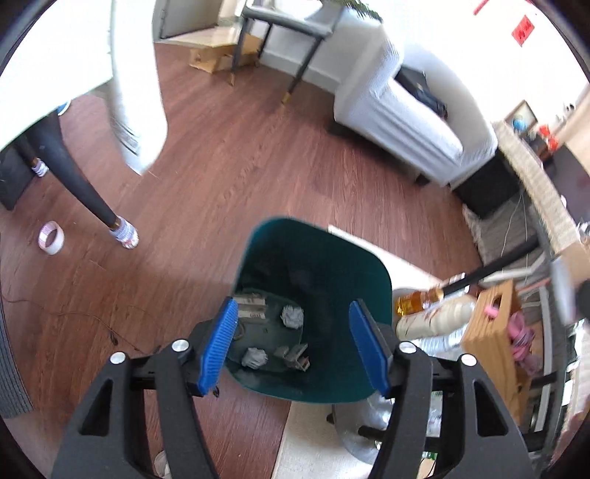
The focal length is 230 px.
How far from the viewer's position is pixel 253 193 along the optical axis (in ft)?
2.12

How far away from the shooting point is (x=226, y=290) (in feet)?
1.64

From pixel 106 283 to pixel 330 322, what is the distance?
0.52 metres

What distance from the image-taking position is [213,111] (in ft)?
2.47

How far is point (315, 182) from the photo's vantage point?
2.497 ft

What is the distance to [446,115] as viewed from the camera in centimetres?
83.0

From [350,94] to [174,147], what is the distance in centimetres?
67.3

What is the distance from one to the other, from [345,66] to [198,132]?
1.01m

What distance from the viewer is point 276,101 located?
933 millimetres

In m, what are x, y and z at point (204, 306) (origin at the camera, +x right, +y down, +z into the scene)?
(-0.197, 0.139, 0.464)

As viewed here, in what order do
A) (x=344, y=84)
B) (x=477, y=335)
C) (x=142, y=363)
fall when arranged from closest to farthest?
(x=142, y=363), (x=477, y=335), (x=344, y=84)

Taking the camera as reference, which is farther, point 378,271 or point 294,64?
point 294,64

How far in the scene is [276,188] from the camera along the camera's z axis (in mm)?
685

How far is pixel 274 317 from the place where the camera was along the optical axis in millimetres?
505

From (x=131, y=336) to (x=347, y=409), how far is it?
470 millimetres

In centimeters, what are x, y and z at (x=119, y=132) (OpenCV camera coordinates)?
(-20.1, -12.9, 18.0)

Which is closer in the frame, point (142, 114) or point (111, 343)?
point (142, 114)
